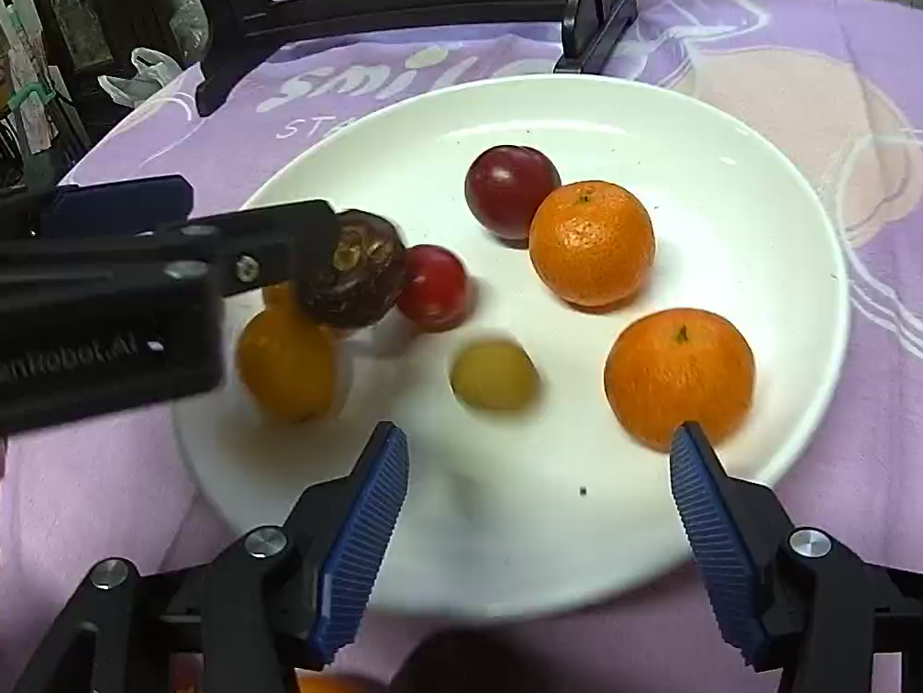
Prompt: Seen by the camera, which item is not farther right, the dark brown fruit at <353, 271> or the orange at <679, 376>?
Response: The dark brown fruit

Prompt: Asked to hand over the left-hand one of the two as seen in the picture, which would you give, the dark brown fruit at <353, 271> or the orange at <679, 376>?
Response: The dark brown fruit

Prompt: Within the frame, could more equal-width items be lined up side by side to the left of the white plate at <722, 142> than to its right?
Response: Yes

